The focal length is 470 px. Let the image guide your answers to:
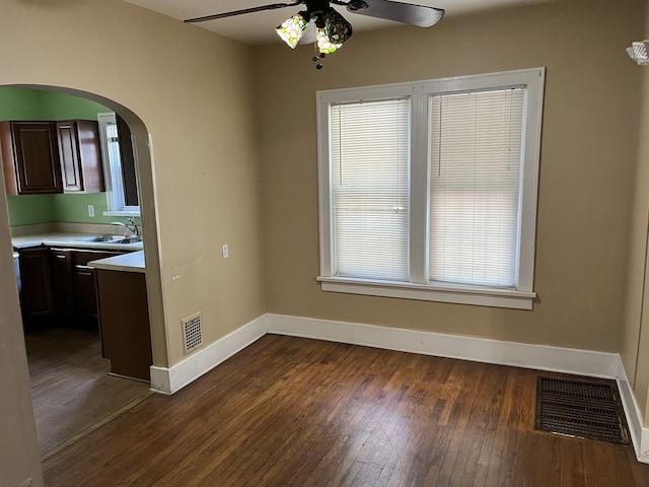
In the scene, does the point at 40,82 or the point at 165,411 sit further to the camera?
the point at 165,411

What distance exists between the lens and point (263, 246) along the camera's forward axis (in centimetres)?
440

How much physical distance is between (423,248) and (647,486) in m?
2.05

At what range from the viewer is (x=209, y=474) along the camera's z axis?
8.05ft

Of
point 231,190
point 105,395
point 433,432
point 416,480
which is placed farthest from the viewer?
point 231,190

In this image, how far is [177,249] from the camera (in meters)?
3.37

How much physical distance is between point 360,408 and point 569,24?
291cm

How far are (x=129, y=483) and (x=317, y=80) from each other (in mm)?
3165

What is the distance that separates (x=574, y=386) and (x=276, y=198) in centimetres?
279

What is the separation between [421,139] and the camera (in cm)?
364

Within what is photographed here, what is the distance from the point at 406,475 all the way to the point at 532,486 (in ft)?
2.01

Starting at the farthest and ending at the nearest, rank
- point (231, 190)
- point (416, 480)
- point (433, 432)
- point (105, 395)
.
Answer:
point (231, 190) → point (105, 395) → point (433, 432) → point (416, 480)

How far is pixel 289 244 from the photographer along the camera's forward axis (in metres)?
4.30

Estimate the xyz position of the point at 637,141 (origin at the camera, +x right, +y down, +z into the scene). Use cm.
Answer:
(204, -67, 305)

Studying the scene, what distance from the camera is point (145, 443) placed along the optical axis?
2729 millimetres

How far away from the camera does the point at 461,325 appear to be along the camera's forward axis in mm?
3752

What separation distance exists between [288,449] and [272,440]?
141mm

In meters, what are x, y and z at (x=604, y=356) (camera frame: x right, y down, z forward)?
(2.01, 0.81, 3.35)

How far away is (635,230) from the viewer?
3.00 metres

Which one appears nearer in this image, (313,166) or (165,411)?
(165,411)

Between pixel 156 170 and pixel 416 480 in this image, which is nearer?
pixel 416 480

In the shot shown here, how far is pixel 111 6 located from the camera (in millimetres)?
2777

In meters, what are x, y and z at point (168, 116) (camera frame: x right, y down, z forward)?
(-1.07, -0.88, 3.23)
